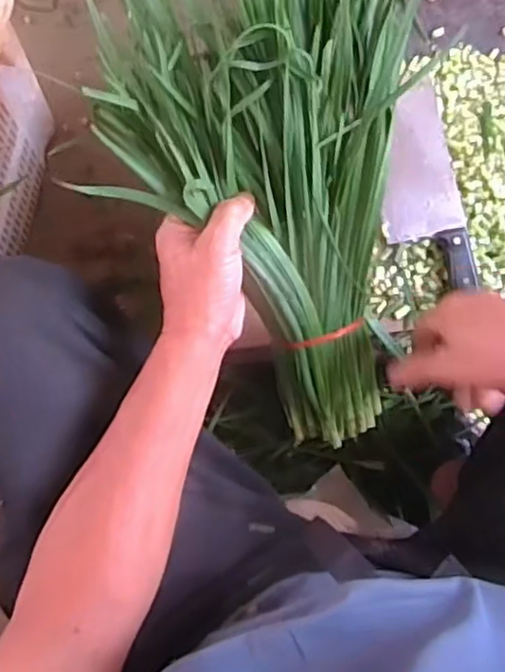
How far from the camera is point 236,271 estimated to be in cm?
48.8

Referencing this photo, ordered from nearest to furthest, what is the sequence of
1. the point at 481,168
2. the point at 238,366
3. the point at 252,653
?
1. the point at 252,653
2. the point at 481,168
3. the point at 238,366

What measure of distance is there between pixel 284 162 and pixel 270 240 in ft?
0.206

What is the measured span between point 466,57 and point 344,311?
14.62 inches

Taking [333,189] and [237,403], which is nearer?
[333,189]

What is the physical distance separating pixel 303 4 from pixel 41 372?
12.99 inches

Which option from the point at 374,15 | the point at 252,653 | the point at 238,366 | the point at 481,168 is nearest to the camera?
the point at 252,653

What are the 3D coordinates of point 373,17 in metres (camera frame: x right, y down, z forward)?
(0.088, -0.232, 0.466)

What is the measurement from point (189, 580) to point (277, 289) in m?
0.237

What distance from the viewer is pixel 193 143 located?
1.541 feet

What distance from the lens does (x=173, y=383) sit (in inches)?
18.86

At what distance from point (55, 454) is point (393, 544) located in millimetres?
277

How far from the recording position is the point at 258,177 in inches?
19.63

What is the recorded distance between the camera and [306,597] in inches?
18.52

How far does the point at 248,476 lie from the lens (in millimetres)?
595

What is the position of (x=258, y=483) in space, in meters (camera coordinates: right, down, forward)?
(0.004, 0.128, 0.599)

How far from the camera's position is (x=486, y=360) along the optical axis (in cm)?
48.2

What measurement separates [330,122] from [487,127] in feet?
0.957

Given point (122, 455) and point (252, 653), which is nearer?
point (252, 653)

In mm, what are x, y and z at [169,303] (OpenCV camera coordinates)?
(-62, -25, 492)

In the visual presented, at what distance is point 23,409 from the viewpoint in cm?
47.0

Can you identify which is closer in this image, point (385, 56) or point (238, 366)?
point (385, 56)

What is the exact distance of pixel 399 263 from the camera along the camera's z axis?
0.682 m
